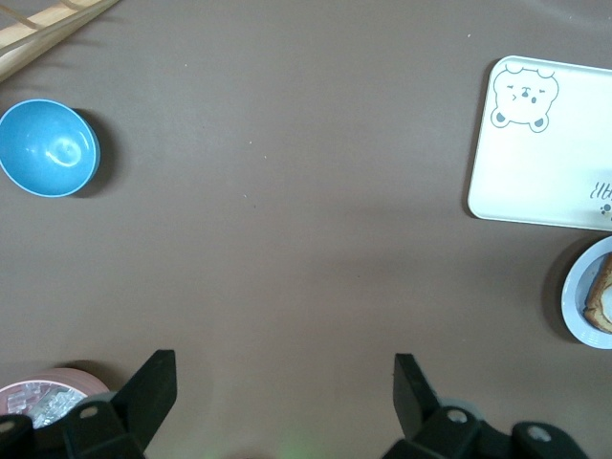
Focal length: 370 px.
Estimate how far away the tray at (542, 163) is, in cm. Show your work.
Real size ≈ 26.9 cm
Opposite edges: (538, 223), (554, 62)
Size in the image = sqrt((554 - 538)^2 + (223 - 62)^2) = 162 px
Depth = focal length * real size / size in the image = 370 * 26.9 / 162 = 61.4 cm
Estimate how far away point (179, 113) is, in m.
0.57
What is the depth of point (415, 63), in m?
0.59
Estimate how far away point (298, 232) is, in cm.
62.5
